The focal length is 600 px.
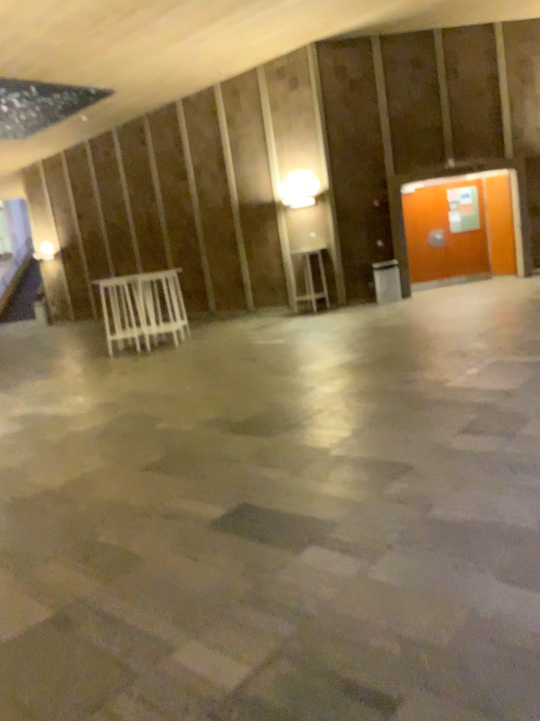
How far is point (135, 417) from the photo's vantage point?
4.93m

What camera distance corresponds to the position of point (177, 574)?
247 centimetres

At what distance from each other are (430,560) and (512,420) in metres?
1.71

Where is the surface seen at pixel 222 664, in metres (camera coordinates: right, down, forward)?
(-0.14, 0.96, 1.86)

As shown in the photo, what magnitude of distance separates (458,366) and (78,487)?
310 cm

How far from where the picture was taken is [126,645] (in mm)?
2043

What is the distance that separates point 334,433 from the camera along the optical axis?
401cm

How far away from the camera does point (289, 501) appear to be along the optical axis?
3.02m

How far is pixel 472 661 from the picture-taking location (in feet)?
5.61

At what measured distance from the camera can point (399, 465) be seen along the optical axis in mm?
3293

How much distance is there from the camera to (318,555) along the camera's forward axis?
2.46 m

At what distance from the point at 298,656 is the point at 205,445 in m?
2.36

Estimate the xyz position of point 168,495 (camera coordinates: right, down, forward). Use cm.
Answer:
(-55, 79, 332)

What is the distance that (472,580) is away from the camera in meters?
2.12

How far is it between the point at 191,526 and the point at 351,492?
2.64 feet

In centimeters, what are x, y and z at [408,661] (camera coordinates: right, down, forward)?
(40, 89, 175)

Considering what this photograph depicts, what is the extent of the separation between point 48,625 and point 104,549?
0.59 m

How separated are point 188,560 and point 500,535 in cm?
129
